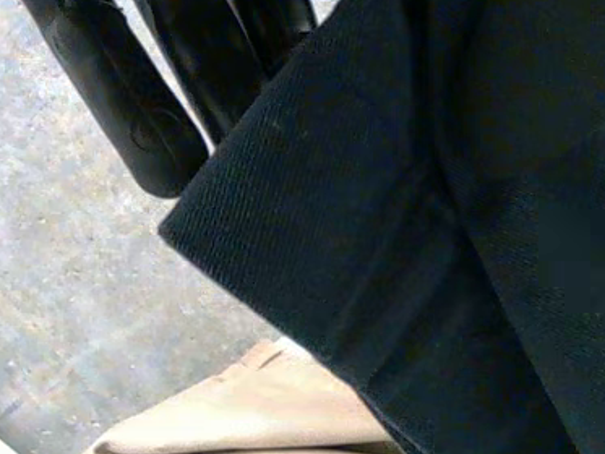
Find the difference in distance from the camera, point (20, 260) versus point (343, 446).
[a] 95.4 centimetres [b] 24.7 centimetres [c] 12.6 centimetres [d] 48.5 centimetres
b

Find the difference in distance from the camera, point (125, 401) versus point (46, 60).
[a] 11.5 centimetres [b] 3.8 centimetres [c] 6.6 centimetres
a

What's the depth of point (86, 342) in this frame?
[a] 66.9 centimetres [b] 139.4 centimetres
a

What distance is point (65, 198) from the camera at?
[a] 62.4 centimetres [b] 131.1 centimetres
a

What's the length of the vector from point (65, 198) to point (86, 342)?
[a] 15.3 centimetres [b] 7.1 centimetres
a

Measure point (125, 401) to point (104, 247), straight line.
[a] 36.1 centimetres [b] 8.4 centimetres [c] 17.4 centimetres [d] 4.0 centimetres
c

From this vantage point, how far off is point (104, 247)?
[a] 64.7 centimetres [b] 33.7 centimetres
a

Judging from the image, how far is point (20, 260) from point (343, 446)?
[a] 141.7 centimetres [b] 60.7 centimetres [c] 92.7 centimetres [d] 39.7 centimetres
d

